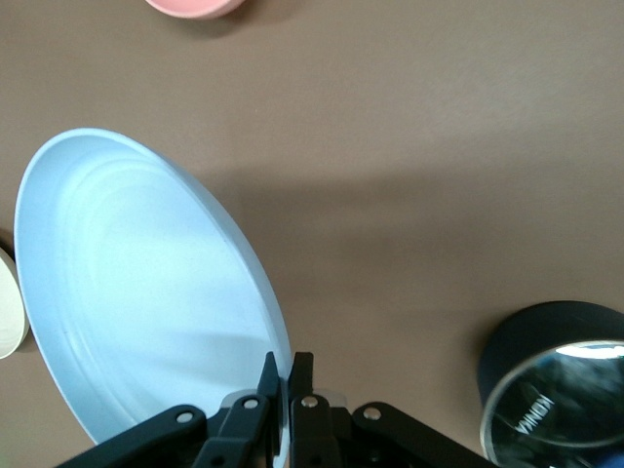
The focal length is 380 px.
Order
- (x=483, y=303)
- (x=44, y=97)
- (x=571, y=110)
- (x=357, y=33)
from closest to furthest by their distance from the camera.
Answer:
(x=571, y=110)
(x=357, y=33)
(x=483, y=303)
(x=44, y=97)

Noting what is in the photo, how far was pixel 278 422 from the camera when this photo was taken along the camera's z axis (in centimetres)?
13.0

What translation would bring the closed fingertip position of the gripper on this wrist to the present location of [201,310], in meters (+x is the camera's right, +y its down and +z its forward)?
(-0.043, -0.024, 0.014)

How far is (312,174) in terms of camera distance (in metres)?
0.380

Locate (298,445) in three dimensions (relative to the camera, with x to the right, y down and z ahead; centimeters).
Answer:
(-0.4, 5.1, 9.0)

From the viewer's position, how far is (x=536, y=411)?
27.9cm

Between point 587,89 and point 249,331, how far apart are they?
321mm

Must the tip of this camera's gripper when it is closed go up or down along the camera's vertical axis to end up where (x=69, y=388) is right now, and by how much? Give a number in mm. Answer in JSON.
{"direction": "down", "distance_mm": 27}

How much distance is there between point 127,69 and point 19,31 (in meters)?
0.154

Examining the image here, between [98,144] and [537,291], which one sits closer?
[98,144]

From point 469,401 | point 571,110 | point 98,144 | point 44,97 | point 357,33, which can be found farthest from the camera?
point 44,97

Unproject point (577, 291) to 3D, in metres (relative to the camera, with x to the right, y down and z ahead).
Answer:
(0.235, 0.050, 0.334)

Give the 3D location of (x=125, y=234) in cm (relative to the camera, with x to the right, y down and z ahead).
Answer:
(-9.1, 0.0, 18.1)

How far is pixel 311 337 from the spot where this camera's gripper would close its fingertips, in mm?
264

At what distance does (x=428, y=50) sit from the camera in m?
0.324

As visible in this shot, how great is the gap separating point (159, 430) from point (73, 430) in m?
0.633

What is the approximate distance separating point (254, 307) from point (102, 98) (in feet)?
1.289

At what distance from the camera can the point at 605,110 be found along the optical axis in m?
0.298

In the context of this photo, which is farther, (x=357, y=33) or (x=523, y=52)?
(x=357, y=33)

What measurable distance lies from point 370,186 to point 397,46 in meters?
0.126

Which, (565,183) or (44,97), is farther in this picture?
(44,97)

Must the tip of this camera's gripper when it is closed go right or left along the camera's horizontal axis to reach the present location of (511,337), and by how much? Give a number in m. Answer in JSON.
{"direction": "right", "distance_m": 0.177}

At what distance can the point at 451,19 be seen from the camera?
313mm

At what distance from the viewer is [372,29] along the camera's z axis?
33.3 cm

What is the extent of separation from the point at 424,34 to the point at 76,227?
0.304 meters

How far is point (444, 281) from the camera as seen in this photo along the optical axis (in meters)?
0.366

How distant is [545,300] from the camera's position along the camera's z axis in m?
0.344
